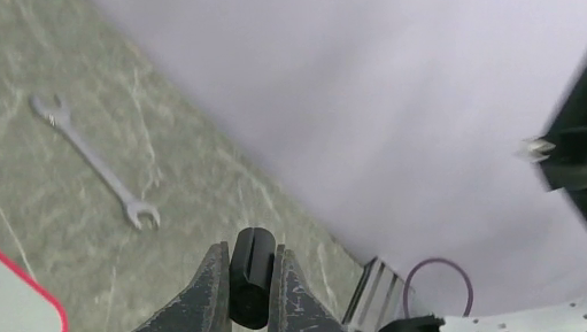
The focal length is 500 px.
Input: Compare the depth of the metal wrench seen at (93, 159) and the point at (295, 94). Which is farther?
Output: The point at (295, 94).
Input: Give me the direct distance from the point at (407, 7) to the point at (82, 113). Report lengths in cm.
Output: 46 cm.
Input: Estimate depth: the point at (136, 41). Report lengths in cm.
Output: 87 cm.
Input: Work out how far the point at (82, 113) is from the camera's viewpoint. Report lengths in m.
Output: 0.65 m.
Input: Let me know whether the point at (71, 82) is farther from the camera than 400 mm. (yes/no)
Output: Yes.
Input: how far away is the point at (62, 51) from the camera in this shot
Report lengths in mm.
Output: 705 mm.
